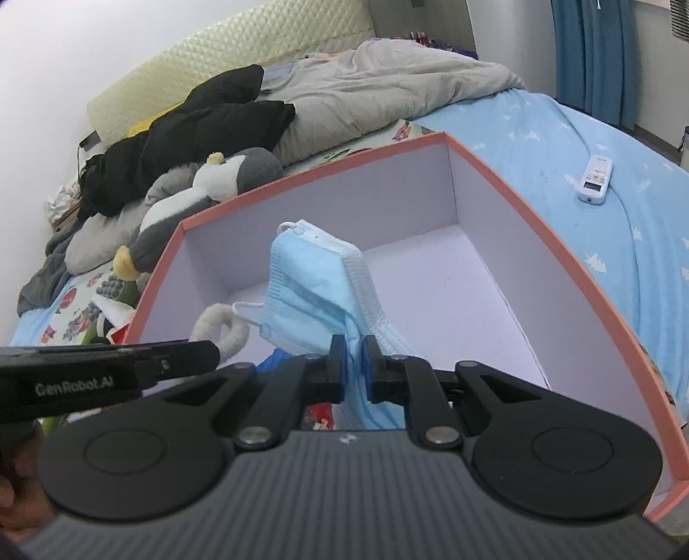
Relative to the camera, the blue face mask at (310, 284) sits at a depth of 160 millimeters.
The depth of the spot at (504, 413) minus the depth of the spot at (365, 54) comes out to -912 millimeters.
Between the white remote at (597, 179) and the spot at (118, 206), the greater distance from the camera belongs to the spot at (118, 206).
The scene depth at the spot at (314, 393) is 90 millimeters.
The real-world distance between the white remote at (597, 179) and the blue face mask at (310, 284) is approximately 419 millimeters.
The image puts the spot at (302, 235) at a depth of 182 millimeters.
